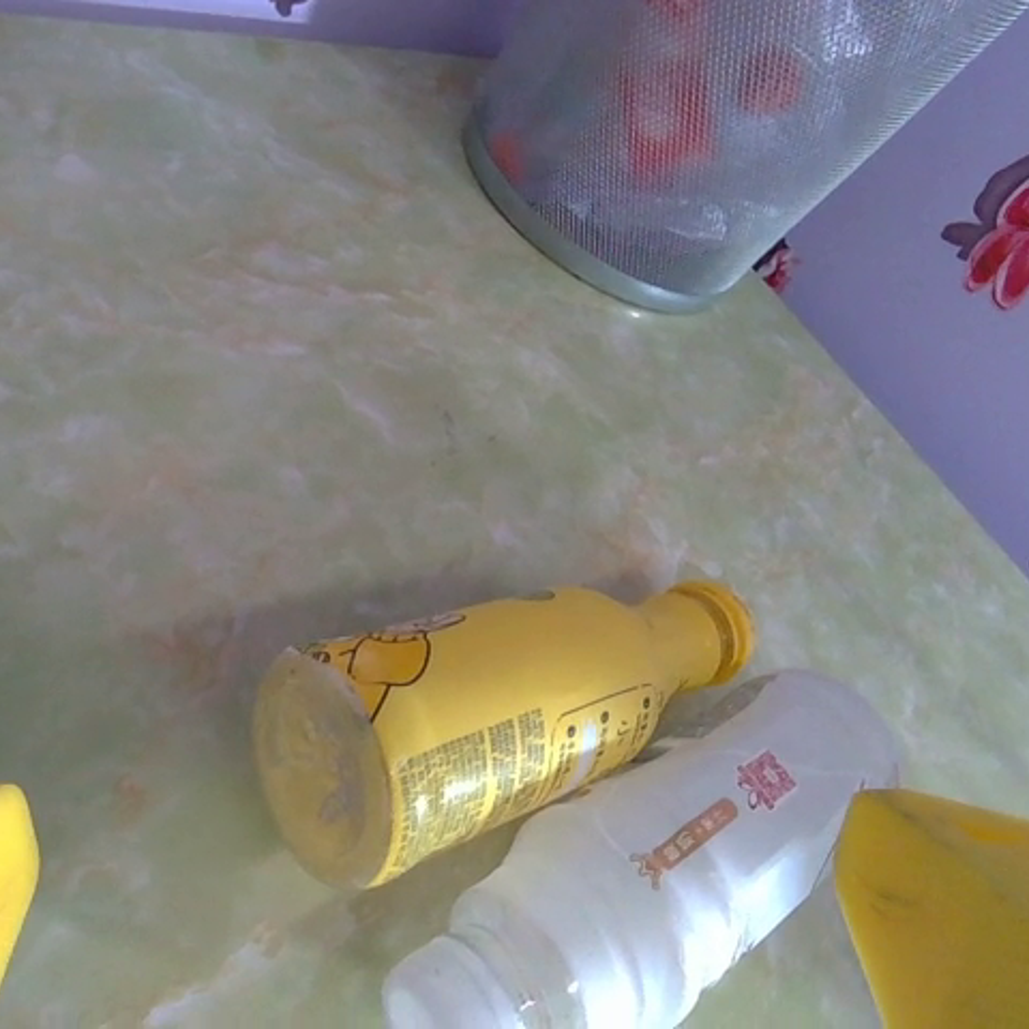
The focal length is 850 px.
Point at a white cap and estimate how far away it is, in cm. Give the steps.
Pixel: (440, 987)
Opposite edges: (386, 982), (500, 982)
Span in the image = 500 - 386 = 114 px
Real span ~ 3.0 cm
Distance from the camera = focal length * real span / span in the image = 850 * 3.0 / 114 = 22.4 cm
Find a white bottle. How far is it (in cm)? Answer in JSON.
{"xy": [635, 888], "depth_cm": 22.7}
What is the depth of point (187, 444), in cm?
32.5
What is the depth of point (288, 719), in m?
0.236
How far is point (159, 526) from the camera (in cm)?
30.0
